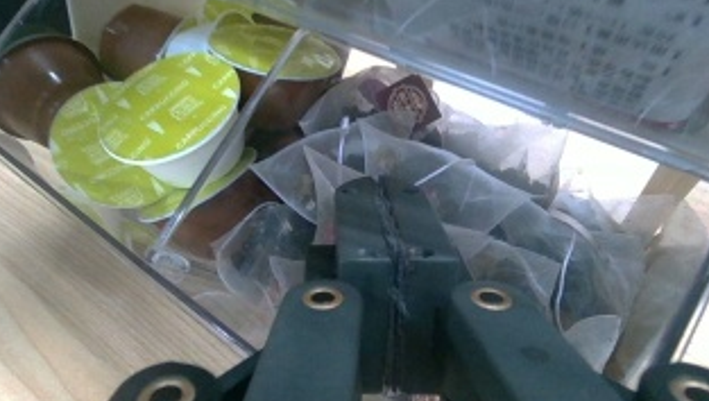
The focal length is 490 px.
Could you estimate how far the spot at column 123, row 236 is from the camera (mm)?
155
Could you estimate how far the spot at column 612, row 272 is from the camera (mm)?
156
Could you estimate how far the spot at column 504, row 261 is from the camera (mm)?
145
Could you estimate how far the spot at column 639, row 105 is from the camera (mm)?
95
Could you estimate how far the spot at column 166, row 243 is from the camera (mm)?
157
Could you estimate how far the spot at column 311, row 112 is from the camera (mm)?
182
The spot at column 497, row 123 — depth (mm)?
186
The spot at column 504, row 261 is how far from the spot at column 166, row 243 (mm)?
105
